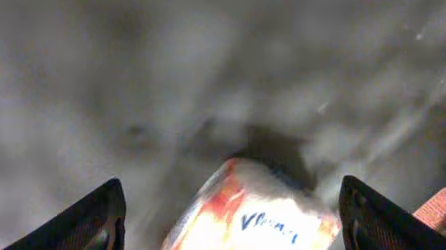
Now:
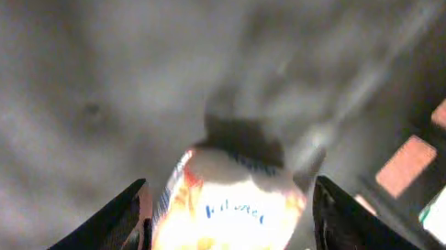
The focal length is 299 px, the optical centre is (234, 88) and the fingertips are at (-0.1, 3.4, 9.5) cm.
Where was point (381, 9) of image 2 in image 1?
[426, 58]
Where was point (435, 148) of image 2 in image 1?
out of view
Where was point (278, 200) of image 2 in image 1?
[313, 220]
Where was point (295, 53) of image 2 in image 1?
[336, 95]
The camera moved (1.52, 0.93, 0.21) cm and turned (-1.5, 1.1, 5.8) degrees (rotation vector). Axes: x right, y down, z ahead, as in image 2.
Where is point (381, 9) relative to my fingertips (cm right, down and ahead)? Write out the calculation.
In image 1: (426, 58)
Lens distortion: small
Without the rotation = (426, 58) rotated by (1.5, -1.1, -5.8) degrees = (414, 32)
Parallax in x = 414 - 381 = 33 px
Pixels from centre = 414 - 234 = 180 px
Depth = (focal length * move right - pixels from centre * move ahead) / parallax = (299 * 1.52 - 180 * 0.21) / 33 = (454.48 - 37.8) / 33 = 416.68 / 33 = 12.6 cm
Right of the camera = (x - centre x) * depth / focal length = (381 - 234) * 12.6 / 299 = 6.2 cm
Down from the camera = (y - centre y) * depth / focal length = (9 - 88) * 12.6 / 299 = -3.3 cm
From the fingertips = (right, down, depth) - fingertips = (6.2, -3.3, 12.6) - (-0.1, 3.4, 9.5) = (6.3, -6.7, 3.1) cm
Between the fingers? no
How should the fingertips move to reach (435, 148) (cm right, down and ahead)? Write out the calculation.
In image 1: out of view, so can't triangulate
Depth by eye: about 12.7 cm
Right of the camera: about 8.7 cm
Down from the camera: about 2.6 cm
From the fingertips = (right, down, depth) - fingertips = (8.7, 2.6, 12.7) - (-0.1, 3.4, 9.5) = (8.8, -0.8, 3.2) cm
Between the fingers? no
